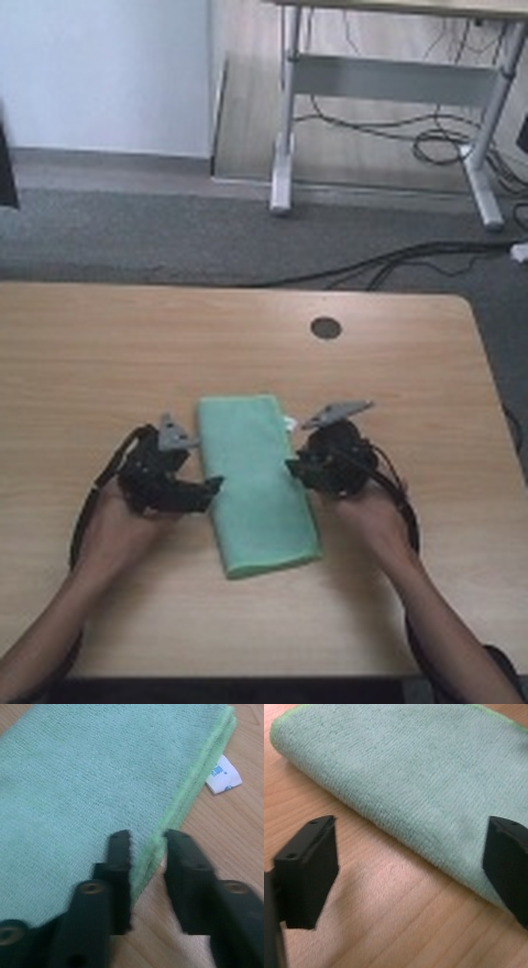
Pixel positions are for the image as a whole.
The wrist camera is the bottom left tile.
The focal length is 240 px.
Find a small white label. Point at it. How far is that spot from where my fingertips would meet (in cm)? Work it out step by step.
Where the fingertips would meet: at (146, 849), depth ~ 11.2 cm
Small white label: at (223, 773), depth ~ 14.9 cm
Forward = object depth - fingertip depth = 14.9 - 11.2 = 3.7 cm
Right of the fingertips ~ 5.1 cm
Down from the fingertips ~ -4.5 cm
Total distance = sqrt(forward**2 + right**2 + down**2) = sqrt(3.7**2 + 5.1**2 + (-4.5)**2) = 7.7 cm
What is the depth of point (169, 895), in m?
0.09
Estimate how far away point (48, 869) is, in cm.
10.1
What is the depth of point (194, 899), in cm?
7.5
